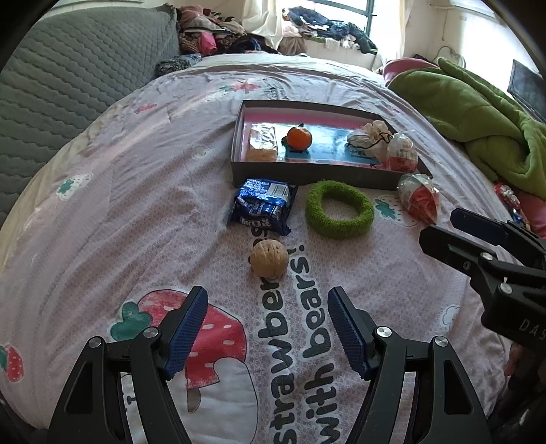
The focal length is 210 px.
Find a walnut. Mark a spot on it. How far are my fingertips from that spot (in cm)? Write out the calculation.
Where the fingertips would meet: pixel (269, 289), depth ≈ 13.1 cm
Walnut: pixel (270, 260), depth ≈ 16.6 cm
Forward = object depth − fingertip depth = 16.6 − 13.1 = 3.5 cm
Right of the fingertips ≈ 0.0 cm
Down from the fingertips ≈ -1.4 cm
Distance = √(forward² + right² + down²) = √(3.5² + 0.0² + (-1.4)²) = 3.8 cm
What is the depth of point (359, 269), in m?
0.18
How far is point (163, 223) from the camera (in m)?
0.20
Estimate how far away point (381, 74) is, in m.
1.20
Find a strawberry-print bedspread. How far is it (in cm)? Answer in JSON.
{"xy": [102, 239], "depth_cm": 18.0}
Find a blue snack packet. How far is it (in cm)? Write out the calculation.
Position in the image: (263, 207)
Edges: (234, 196), (290, 210)
Size in the image = √((290 − 234)² + (210 − 196)²) = 58 px
Physical size ≈ 5.7 cm
Distance = focal length × physical size / size in the image = 210 × 5.7 / 58 = 20.6 cm
